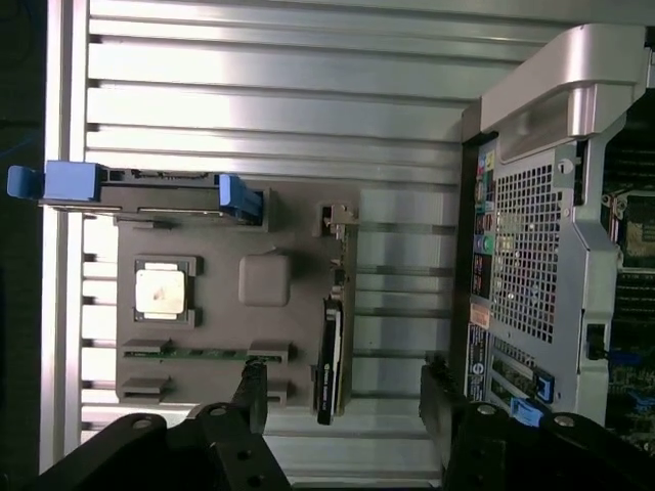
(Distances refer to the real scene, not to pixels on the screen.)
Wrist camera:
How far do you reckon point (562,135) is from point (161,185)?
About 230 mm.
How far do you reckon point (31,326) is from point (300,47)?
About 1395 mm.
How far do you reckon point (104,398) is from point (108,180)?
About 257 mm.
Who's farther from the camera here, point (104,398) or point (161,185)?
Point (104,398).
Farther one, point (523,74) or point (31,326)?
Point (31,326).
Point (108,180) or point (300,47): which one is nearer the camera?
Point (108,180).
Point (562,135) is how far from the camera?
About 233 mm.
